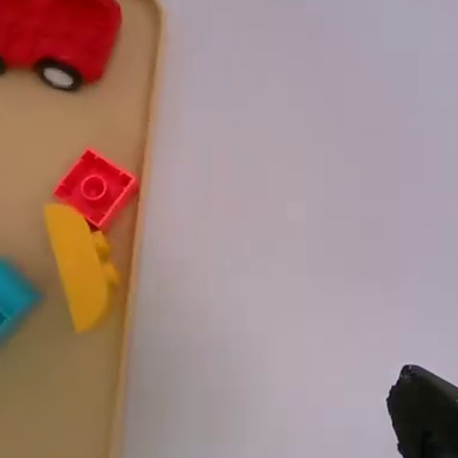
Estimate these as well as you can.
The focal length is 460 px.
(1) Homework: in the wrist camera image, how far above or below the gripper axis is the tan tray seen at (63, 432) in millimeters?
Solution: Down by 122 mm.
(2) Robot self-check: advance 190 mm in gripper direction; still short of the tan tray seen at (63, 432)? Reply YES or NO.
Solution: NO.
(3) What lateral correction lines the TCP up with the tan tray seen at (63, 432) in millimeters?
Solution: Left by 52 mm.
